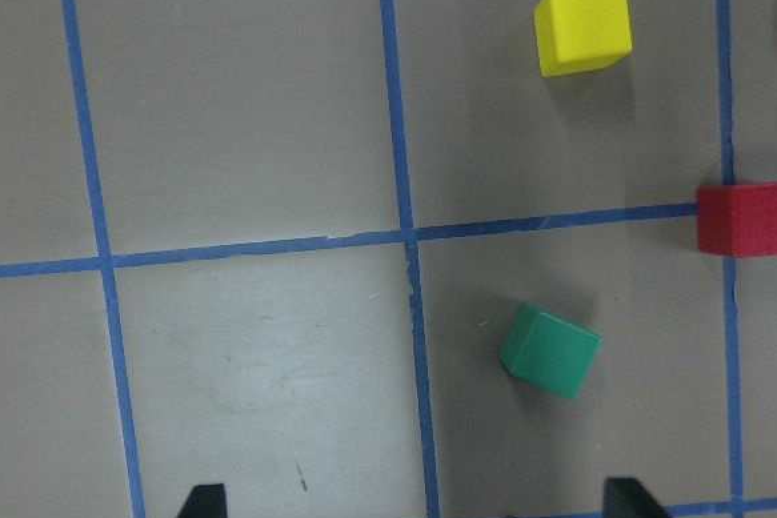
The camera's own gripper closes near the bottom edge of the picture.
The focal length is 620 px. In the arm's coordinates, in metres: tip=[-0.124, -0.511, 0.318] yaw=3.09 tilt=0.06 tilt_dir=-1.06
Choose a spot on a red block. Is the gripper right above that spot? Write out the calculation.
Red block: pixel (739, 217)
Where the gripper would land: (394, 319)
Offset right in the picture ≈ 0.233 m
Offset up in the picture ≈ 0.073 m
Picture right, in the arm's axes = (cos(yaw), sin(yaw)) = (cos(3.09), sin(3.09)) = (-0.999, 0.052)
Picture up, in the arm's axes = (-sin(yaw), cos(yaw)) = (-0.052, -0.999)
Move = offset right × picture right + offset up × picture up = 0.233 × (-0.999, 0.052) + 0.073 × (-0.052, -0.999) = (-0.237, -0.061) m
Target = tip + move = (-0.124, -0.511) + (-0.237, -0.061) = (-0.361, -0.572) m
Length of the move = √((-0.237)² + (-0.061)²) = 0.245 m
Lined up (within 0.02 m)? 0.245 ≥ 0.02, so no
